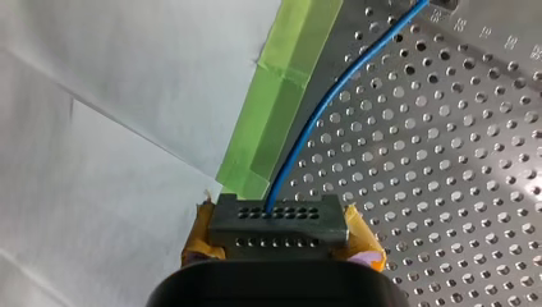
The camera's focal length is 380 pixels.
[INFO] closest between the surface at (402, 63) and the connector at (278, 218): The connector at (278, 218)
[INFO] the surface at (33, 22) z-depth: 42.6 cm
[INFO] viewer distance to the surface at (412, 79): 32.1 cm
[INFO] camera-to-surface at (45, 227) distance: 47.0 cm
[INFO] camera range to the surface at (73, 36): 41.2 cm
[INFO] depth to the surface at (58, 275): 47.4 cm
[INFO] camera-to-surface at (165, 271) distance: 41.5 cm
